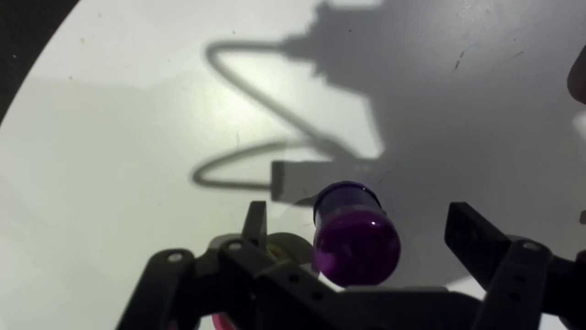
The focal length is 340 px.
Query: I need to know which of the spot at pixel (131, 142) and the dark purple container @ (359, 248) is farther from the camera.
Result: spot at pixel (131, 142)
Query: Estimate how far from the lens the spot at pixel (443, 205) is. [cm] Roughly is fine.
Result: 22
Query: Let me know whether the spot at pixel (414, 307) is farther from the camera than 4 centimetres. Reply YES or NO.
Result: YES.
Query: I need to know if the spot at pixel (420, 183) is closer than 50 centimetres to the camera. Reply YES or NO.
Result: YES.
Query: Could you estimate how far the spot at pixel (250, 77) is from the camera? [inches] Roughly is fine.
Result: 8
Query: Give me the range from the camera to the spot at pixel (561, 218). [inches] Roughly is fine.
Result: 9
